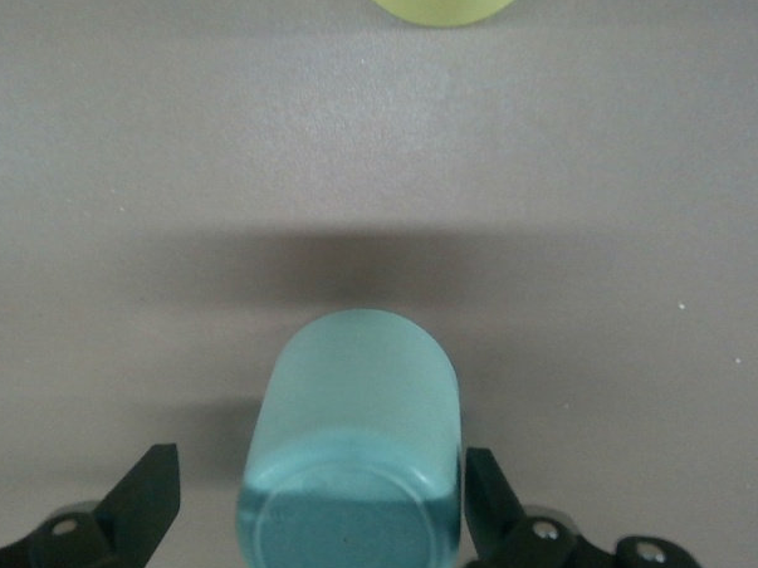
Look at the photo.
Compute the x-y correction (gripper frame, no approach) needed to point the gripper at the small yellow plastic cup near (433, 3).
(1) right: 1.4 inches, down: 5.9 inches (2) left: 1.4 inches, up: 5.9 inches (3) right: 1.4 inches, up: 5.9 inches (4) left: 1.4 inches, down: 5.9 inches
3
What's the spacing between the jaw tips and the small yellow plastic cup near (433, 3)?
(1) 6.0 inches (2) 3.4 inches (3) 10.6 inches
1
